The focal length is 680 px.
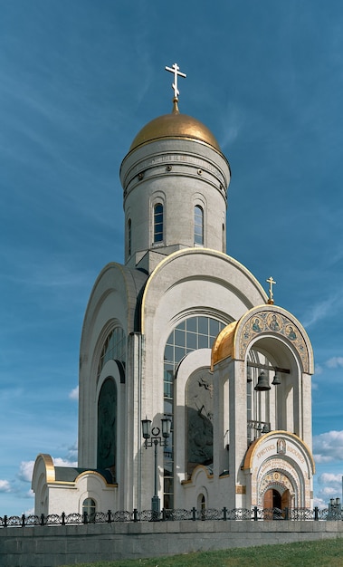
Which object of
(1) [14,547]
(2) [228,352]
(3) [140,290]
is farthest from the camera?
(3) [140,290]

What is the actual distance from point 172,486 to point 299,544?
29.8 feet

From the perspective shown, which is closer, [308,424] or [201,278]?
[308,424]

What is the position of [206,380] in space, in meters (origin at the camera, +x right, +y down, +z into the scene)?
(1.43, 3.95, 27.78)

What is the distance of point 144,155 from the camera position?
108 feet

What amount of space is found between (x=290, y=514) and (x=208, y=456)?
5.53 meters

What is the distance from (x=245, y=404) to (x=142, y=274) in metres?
8.14

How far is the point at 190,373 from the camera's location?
27.4 m

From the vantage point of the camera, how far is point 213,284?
29.6 meters

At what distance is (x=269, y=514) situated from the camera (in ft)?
70.9

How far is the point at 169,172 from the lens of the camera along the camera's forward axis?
105 feet

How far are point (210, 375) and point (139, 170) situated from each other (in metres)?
10.9

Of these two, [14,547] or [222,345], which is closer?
[14,547]

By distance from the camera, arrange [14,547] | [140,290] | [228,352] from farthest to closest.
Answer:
[140,290]
[228,352]
[14,547]

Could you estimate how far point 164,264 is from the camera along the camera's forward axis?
2794 cm

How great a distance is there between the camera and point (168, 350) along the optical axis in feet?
90.6

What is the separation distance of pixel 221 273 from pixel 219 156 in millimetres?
6920

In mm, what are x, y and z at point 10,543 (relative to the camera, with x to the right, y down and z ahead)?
(-4717, 7619, 20016)

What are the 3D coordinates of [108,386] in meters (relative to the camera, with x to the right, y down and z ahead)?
(-2.71, 4.39, 29.20)

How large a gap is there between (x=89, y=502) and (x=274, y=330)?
9692 mm

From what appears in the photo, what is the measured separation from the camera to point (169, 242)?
31.2m

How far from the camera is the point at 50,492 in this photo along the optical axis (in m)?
25.5

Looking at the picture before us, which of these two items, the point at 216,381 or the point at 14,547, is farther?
the point at 216,381
